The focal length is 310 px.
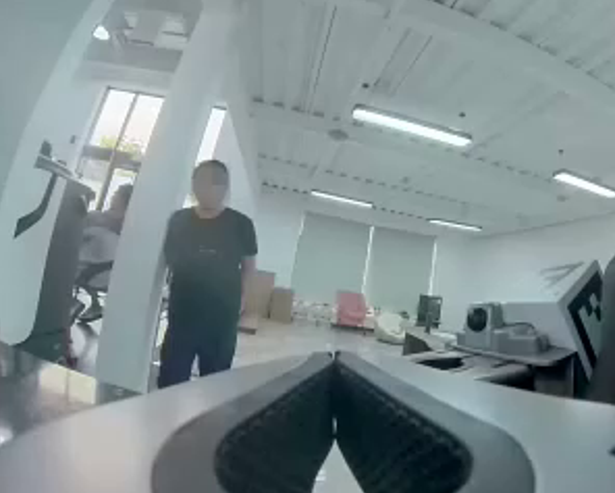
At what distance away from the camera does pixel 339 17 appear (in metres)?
1.905

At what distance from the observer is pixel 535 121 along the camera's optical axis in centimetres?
254.4

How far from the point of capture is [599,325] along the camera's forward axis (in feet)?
0.493

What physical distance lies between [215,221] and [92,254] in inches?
42.13

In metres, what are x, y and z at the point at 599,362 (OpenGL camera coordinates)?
(0.170, -0.076, -0.142)

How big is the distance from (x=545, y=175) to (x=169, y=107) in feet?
15.154

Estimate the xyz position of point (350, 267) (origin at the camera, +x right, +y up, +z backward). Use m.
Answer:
(0.629, -0.316, -4.657)

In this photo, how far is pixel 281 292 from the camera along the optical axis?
181.05 inches

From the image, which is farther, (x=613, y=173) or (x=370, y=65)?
(x=613, y=173)

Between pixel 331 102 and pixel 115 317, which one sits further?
pixel 331 102

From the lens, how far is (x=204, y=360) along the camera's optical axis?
1.707m

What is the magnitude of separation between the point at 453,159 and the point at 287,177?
2265 mm

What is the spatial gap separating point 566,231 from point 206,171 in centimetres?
512.5

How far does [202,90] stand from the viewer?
1629 mm

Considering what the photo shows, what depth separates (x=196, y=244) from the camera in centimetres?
161.2

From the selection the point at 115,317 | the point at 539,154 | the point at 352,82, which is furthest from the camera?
the point at 539,154

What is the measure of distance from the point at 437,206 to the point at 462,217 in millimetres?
426

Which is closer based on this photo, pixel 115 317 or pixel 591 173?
pixel 115 317

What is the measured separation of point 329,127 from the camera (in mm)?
3490

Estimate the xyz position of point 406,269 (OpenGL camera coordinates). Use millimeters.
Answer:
(1497, -372, -4677)

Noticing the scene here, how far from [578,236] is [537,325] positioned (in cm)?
538.5

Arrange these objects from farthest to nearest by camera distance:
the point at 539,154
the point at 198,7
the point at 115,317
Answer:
the point at 539,154 > the point at 198,7 > the point at 115,317

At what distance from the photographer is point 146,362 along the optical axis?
5.453 ft
